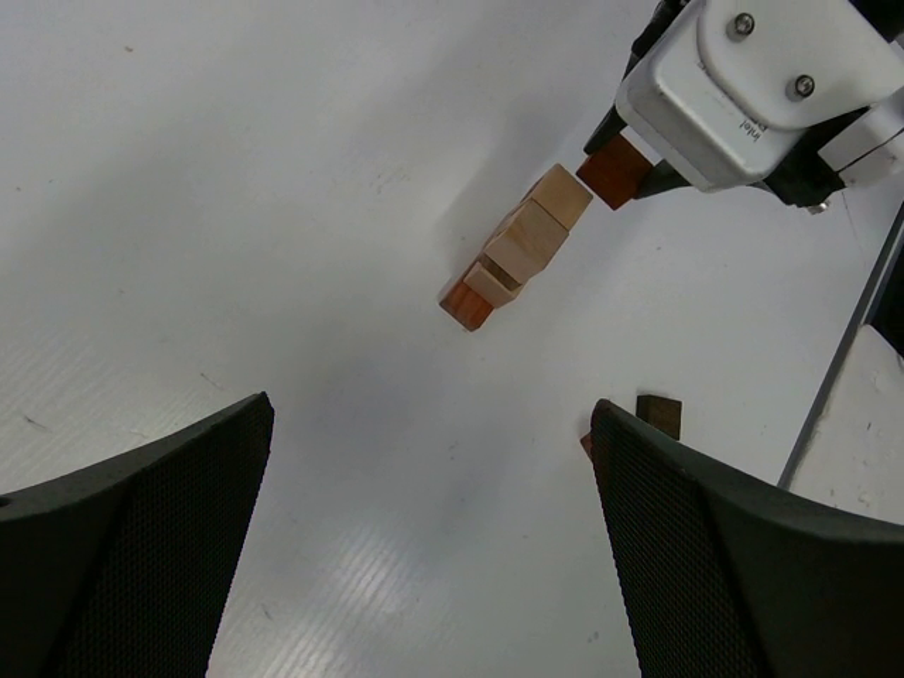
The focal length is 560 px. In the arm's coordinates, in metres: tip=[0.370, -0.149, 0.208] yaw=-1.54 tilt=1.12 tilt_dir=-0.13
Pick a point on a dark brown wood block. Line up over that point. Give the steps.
Dark brown wood block: at (613, 173)
Spot straight below the gripper: (340, 436)
Offset right in the image ≈ 0.118 m
Offset up in the image ≈ 0.132 m
Image right, in the arm's axes = (cos(yaw), sin(yaw)) = (cos(-1.54), sin(-1.54)) = (0.031, -1.000)
Image up, in the arm's axes = (-sin(yaw), cos(yaw)) = (1.000, 0.031)
Move = offset right · image right + offset up · image up = 0.118 · (0.031, -1.000) + 0.132 · (1.000, 0.031) = (0.136, -0.114) m
Goal = tip + move = (0.370, -0.149) + (0.136, -0.114) = (0.506, -0.263) m
Distance to move = √(0.136² + (-0.114)²) = 0.177 m
Already lined up (within 0.02 m)? 0.177 ≥ 0.02, so no
